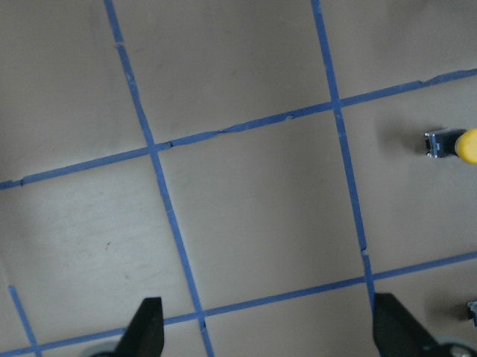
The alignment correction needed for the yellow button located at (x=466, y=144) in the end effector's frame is 8.7 in right and 2.8 in up.
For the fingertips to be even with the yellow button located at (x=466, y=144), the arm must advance 8.2 in.
